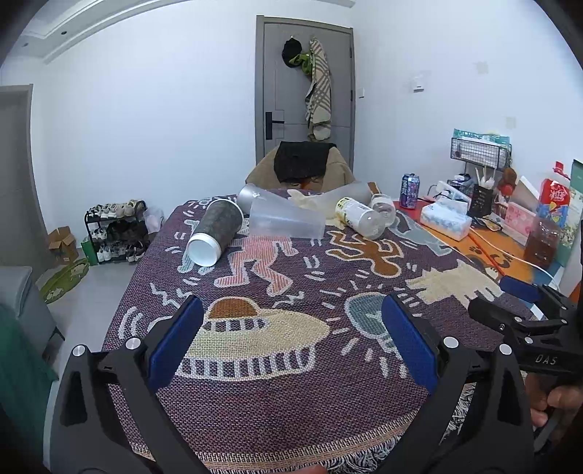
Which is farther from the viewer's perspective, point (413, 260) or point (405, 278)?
point (413, 260)

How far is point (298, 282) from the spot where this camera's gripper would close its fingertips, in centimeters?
22.0

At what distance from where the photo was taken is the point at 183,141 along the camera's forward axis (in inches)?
61.79

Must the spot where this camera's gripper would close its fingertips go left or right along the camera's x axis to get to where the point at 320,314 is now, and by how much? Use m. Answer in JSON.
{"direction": "right", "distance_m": 0.040}

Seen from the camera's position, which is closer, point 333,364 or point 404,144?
point 333,364

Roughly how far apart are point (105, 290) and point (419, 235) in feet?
6.644

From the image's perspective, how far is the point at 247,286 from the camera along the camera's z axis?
0.337m

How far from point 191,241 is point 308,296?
0.215 meters

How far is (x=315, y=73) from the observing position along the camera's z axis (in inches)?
57.33

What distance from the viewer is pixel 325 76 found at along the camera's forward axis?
1483 millimetres

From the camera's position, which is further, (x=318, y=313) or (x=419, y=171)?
(x=419, y=171)

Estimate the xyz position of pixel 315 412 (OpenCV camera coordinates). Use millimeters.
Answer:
(23, 169, 161)

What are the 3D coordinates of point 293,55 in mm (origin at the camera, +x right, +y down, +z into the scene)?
(20, -1449, 1404)

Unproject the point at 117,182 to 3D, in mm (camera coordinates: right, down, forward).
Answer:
(-1554, -456, 1519)

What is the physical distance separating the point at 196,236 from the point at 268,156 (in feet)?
3.119

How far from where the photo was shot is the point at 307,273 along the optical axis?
367mm

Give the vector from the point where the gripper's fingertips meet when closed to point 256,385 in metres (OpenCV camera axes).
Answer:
(-0.035, 0.119, 0.058)

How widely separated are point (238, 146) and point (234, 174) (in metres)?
0.235

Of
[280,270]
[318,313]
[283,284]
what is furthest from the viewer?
[280,270]

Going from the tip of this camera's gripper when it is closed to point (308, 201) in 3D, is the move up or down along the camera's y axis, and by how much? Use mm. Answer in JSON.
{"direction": "up", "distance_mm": 120}

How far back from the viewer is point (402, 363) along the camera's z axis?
7.98 inches

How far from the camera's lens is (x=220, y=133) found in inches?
64.05

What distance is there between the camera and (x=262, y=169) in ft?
3.902

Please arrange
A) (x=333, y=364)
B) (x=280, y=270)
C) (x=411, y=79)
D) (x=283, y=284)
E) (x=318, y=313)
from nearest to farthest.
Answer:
(x=333, y=364)
(x=318, y=313)
(x=283, y=284)
(x=280, y=270)
(x=411, y=79)

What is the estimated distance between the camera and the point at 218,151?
5.525 feet

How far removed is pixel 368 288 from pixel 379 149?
5.038 ft

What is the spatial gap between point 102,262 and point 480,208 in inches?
108.56
